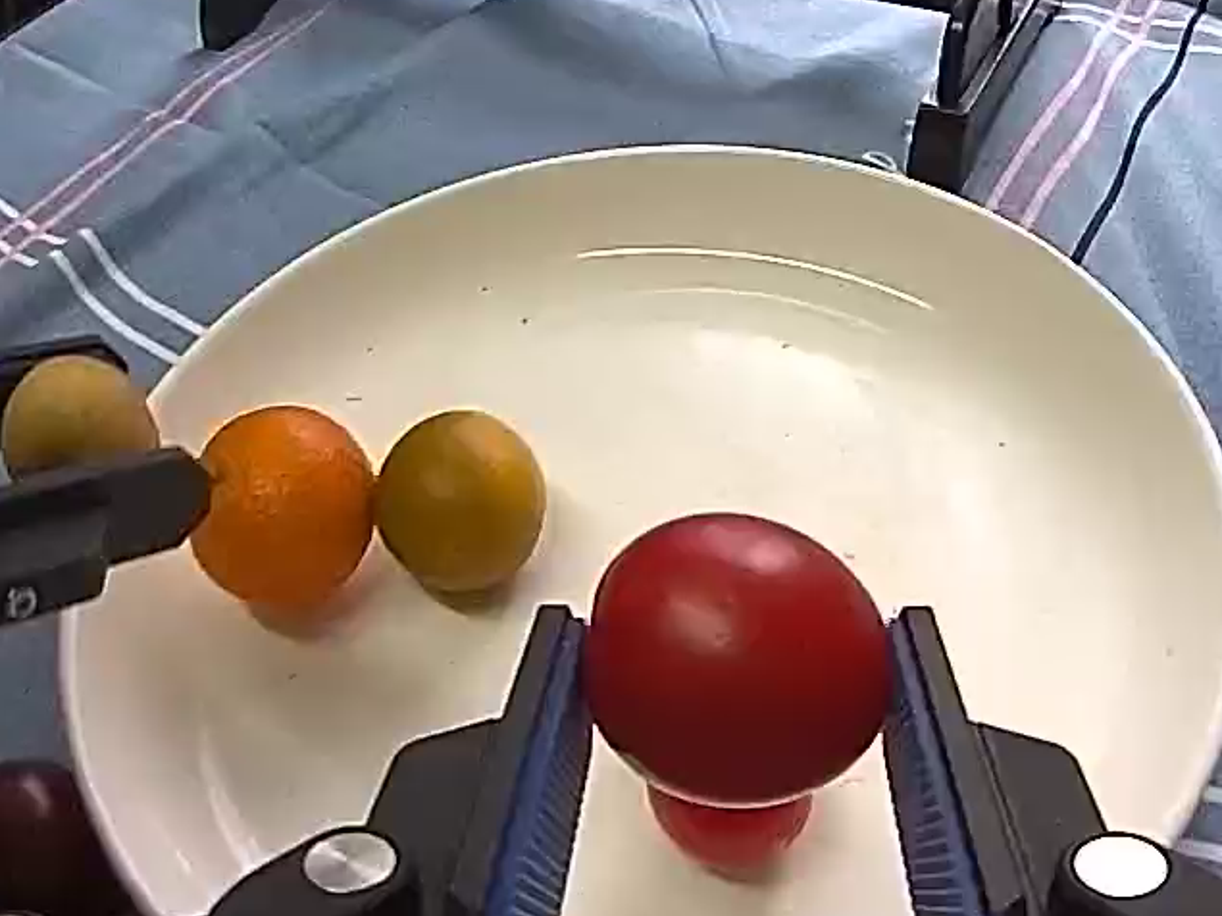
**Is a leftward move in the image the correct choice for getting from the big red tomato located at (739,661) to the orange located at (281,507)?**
yes

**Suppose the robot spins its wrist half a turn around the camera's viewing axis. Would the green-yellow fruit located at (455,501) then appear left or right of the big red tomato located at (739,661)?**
right

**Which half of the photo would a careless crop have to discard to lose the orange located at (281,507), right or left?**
left

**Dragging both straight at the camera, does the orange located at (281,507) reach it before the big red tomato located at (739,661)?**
no

